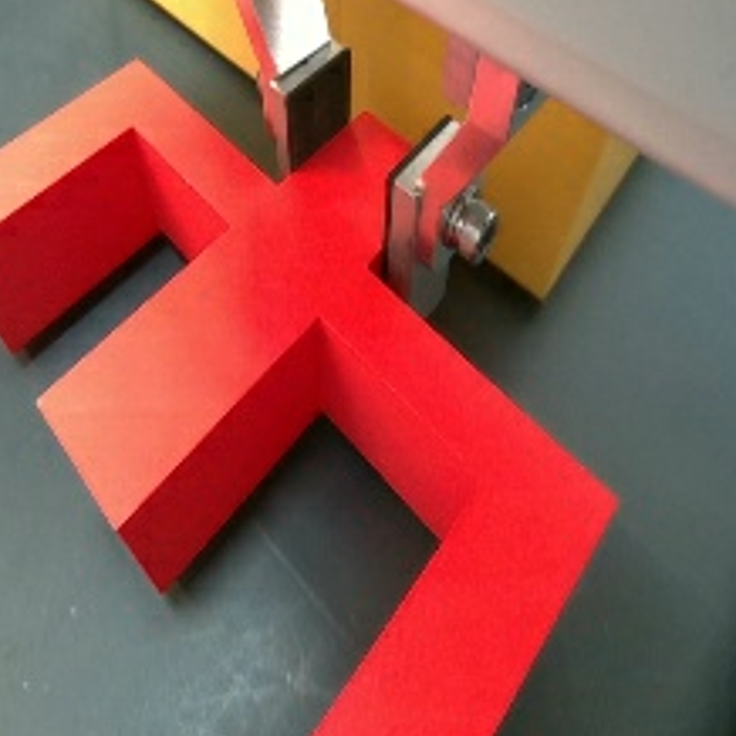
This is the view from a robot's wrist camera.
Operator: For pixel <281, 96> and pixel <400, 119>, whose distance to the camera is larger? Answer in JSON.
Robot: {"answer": "pixel <400, 119>"}
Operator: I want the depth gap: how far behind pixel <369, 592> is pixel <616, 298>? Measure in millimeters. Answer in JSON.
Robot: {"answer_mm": 45}
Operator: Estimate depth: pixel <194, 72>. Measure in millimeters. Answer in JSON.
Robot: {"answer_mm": 209}
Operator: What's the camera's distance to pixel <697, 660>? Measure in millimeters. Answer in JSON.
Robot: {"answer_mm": 126}
